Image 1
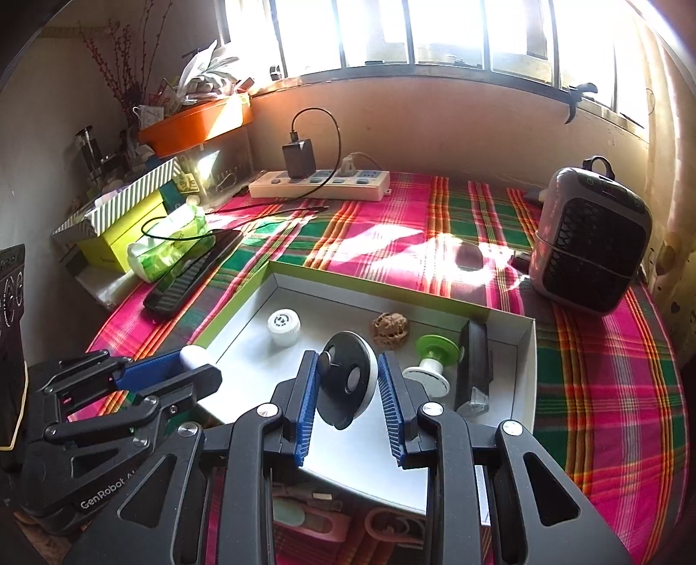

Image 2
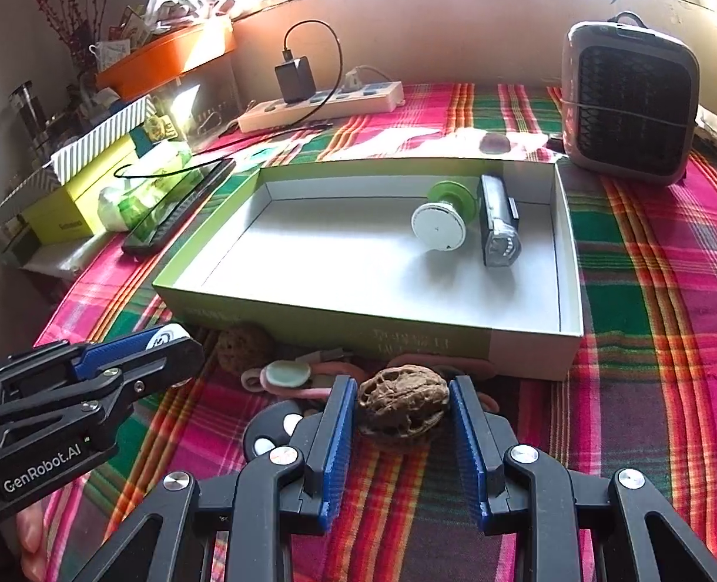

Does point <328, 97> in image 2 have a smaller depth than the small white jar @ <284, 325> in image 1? No.
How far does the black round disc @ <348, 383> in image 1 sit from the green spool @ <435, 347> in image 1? ~0.090 meters.
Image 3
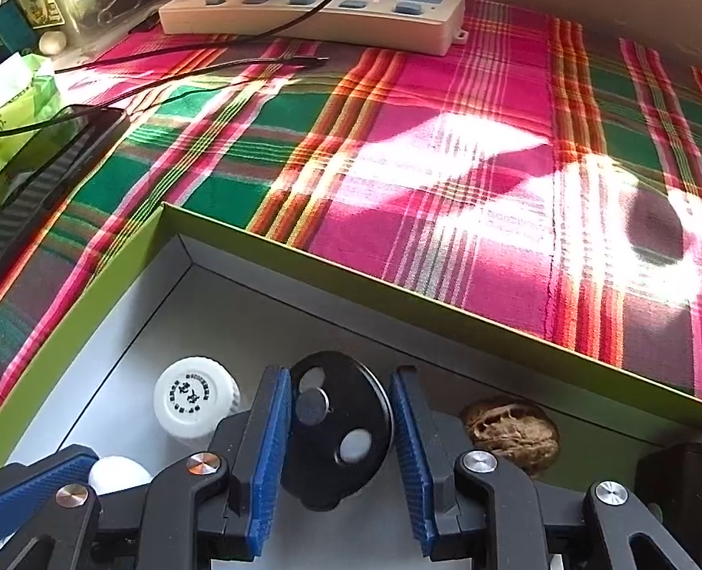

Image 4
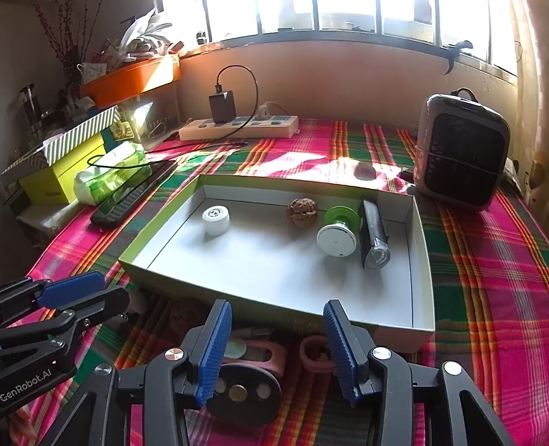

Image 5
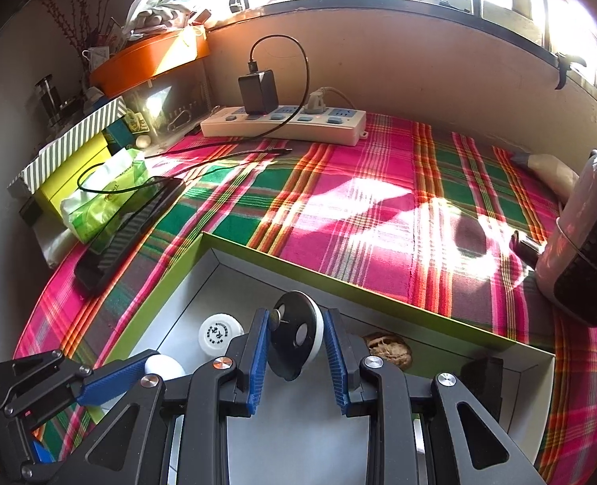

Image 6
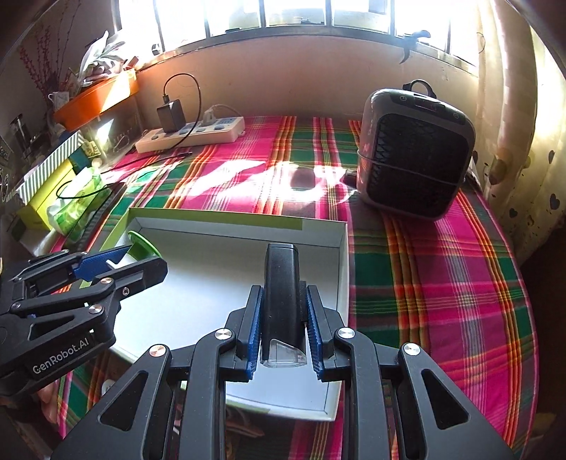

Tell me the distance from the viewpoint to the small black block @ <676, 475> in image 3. ~0.090 meters.
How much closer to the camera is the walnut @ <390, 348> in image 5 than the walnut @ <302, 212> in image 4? 0.126 meters.
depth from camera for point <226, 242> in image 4 ~0.235 meters.
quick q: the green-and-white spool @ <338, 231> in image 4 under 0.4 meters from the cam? Yes.
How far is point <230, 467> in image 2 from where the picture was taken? ~0.153 meters.
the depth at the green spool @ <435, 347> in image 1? ~0.171 meters.
